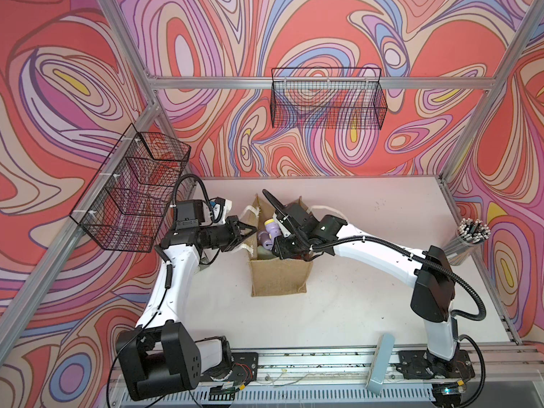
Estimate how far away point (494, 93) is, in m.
0.924
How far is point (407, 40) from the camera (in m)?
0.835
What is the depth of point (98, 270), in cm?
71.5
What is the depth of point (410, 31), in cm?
81.7
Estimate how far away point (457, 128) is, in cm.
107.2
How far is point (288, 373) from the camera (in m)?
0.745
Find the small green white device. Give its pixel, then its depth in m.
(202, 266), 0.928 m
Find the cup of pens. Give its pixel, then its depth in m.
(470, 235), 0.823 m
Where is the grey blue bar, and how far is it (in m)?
(386, 340), 0.773 m
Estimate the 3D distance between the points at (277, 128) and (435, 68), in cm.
60.5
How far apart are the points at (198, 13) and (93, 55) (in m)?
0.306
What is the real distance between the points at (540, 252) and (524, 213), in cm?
12.3
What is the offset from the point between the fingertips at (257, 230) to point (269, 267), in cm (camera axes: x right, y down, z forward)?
4.4, 9.5, -6.1
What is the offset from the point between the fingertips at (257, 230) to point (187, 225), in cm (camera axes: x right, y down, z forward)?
-13.7, -2.8, -15.7
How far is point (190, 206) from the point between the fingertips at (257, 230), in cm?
21.4
